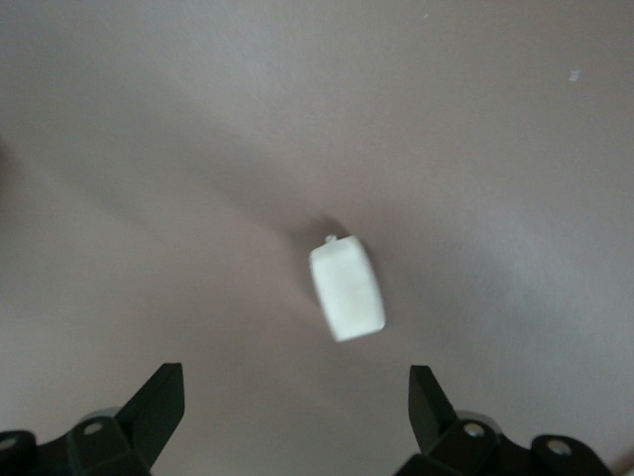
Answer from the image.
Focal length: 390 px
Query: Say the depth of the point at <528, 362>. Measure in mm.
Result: Its depth is about 293 mm.
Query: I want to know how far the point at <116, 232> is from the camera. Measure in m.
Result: The camera is 0.281 m from the point at <116, 232>.
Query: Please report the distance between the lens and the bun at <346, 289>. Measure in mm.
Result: Roughly 249 mm.
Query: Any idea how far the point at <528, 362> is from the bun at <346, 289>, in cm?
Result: That's roughly 16.2 cm.
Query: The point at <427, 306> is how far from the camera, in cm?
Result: It's 28.6 cm away.
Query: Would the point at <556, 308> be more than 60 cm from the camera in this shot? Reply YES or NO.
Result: NO
